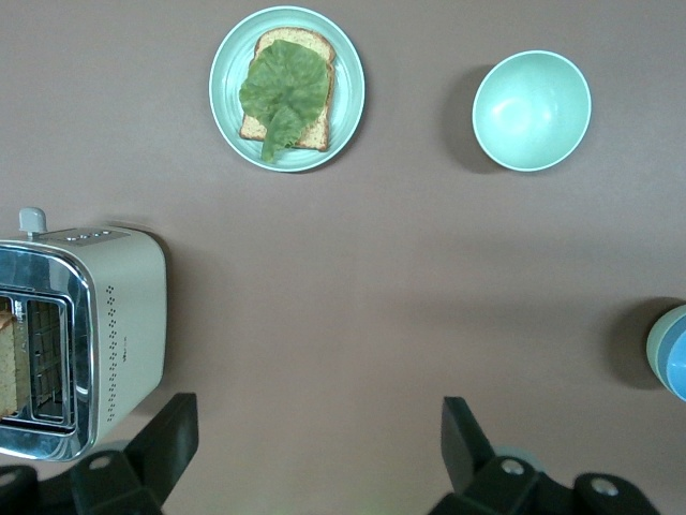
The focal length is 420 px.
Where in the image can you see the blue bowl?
(677,370)

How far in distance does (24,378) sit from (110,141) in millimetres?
320

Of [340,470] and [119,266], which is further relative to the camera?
[340,470]

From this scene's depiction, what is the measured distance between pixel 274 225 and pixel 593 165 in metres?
0.430

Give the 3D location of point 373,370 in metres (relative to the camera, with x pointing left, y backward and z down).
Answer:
(-0.040, -0.609, 0.159)

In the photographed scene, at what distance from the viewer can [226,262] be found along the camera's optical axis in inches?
23.42

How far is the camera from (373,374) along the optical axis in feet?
2.001

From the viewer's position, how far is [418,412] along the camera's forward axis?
61.6 cm

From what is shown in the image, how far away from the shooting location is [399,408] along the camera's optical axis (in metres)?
0.617

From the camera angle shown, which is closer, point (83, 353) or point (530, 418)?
point (83, 353)

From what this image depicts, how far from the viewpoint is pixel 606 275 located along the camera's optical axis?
1.841 ft

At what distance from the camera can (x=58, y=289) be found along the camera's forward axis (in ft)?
1.411

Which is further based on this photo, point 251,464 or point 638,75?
point 251,464

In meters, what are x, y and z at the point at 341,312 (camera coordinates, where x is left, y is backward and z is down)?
(0.007, -0.596, 0.072)

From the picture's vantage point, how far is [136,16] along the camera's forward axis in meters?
0.539

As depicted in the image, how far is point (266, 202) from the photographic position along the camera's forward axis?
1.887ft

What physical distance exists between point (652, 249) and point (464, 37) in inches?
14.71

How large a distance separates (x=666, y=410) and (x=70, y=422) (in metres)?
0.781
